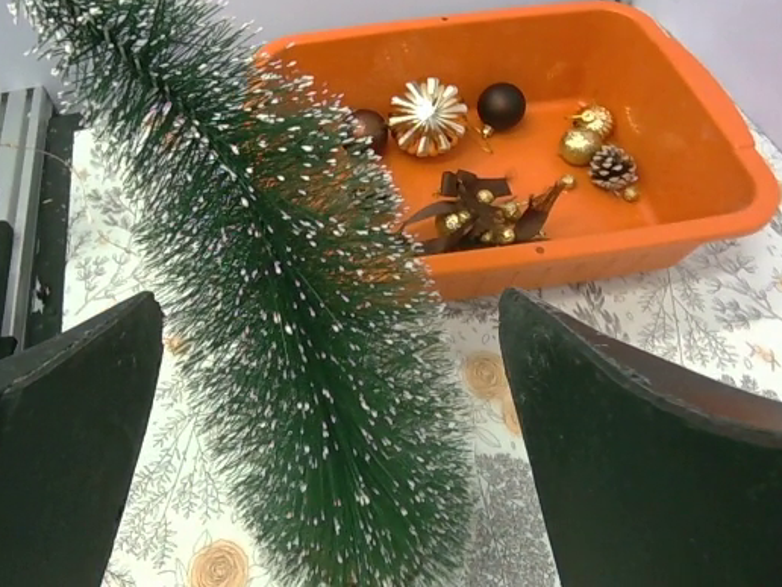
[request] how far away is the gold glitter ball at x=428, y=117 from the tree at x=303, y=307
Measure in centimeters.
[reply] 39.6 cm
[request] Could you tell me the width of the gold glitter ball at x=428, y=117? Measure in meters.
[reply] 0.070 m
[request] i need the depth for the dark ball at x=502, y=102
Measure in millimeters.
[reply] 580 mm
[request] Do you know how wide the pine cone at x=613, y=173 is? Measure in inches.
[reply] 1.5 in
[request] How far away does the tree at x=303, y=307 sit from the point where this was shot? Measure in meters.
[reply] 0.179 m
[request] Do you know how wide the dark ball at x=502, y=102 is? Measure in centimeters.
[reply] 4.5 cm
